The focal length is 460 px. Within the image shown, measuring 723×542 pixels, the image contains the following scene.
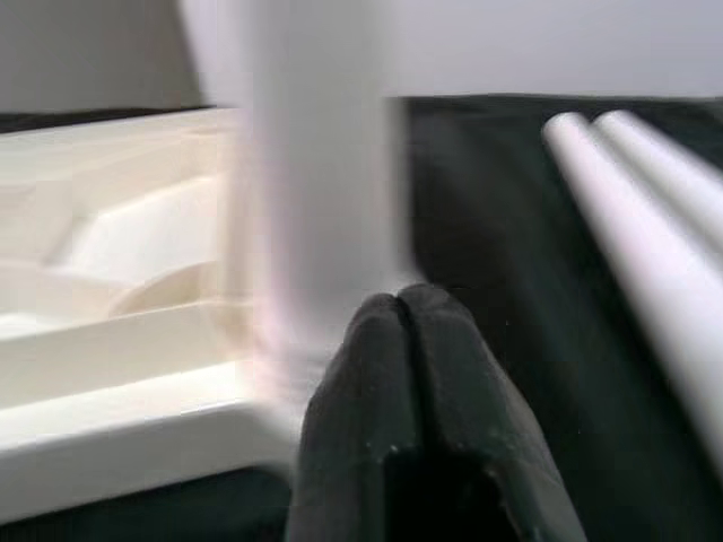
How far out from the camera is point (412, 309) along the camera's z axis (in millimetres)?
77

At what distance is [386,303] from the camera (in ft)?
0.27

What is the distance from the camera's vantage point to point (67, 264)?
22.9cm

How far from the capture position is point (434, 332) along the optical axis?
0.07 m
